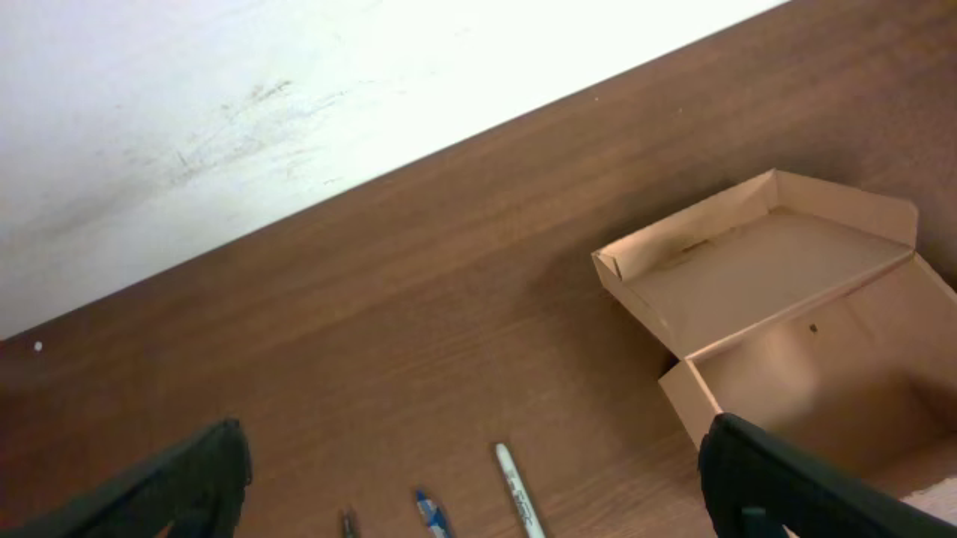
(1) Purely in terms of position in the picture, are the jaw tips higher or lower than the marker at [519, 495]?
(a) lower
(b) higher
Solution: b
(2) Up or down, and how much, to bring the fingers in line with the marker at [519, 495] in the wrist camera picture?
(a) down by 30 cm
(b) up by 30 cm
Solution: a
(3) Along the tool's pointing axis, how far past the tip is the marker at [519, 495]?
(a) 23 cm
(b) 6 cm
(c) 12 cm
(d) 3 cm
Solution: a
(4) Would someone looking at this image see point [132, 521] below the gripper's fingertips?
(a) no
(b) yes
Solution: b
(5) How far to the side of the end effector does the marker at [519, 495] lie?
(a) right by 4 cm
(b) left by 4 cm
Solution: a
